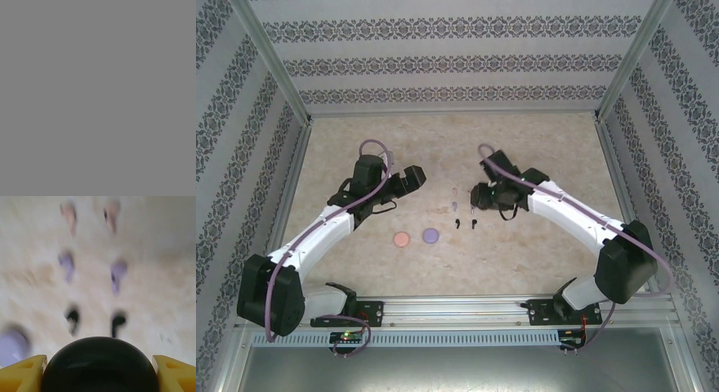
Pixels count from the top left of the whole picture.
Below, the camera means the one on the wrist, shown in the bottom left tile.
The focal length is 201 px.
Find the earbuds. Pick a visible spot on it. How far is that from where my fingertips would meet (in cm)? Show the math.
Where the fingertips would meet: pixel (100, 366), depth ≈ 9.3 cm
Earbuds: pixel (67, 263), depth ≈ 22.7 cm
Forward = object depth - fingertip depth = 22.7 - 9.3 = 13.4 cm
Right of the fingertips ≈ -3.6 cm
Down from the fingertips ≈ -6.6 cm
Total distance = √(forward² + right² + down²) = √(13.4² + (-3.6)² + (-6.6)²) = 15.4 cm
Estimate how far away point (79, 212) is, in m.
0.227
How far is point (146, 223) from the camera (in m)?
0.206
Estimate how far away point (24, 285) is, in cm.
25.6
